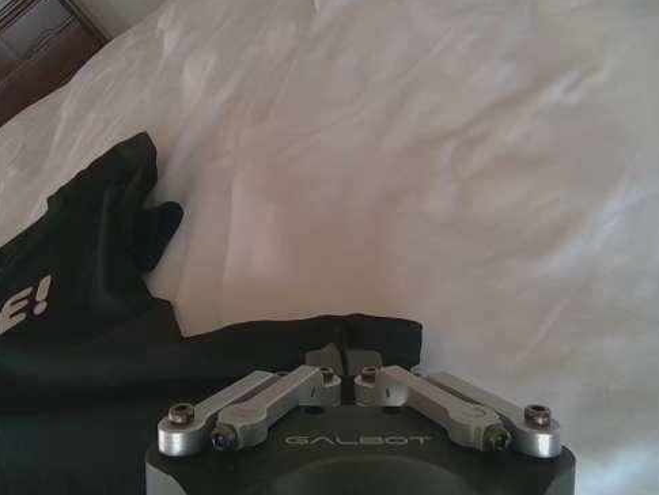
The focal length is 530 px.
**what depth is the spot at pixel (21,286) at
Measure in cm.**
53.6 centimeters

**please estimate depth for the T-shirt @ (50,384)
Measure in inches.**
14.3 inches

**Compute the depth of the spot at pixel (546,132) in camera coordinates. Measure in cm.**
29.9 centimeters

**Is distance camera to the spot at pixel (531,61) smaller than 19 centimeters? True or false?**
False

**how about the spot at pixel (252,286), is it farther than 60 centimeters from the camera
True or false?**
False

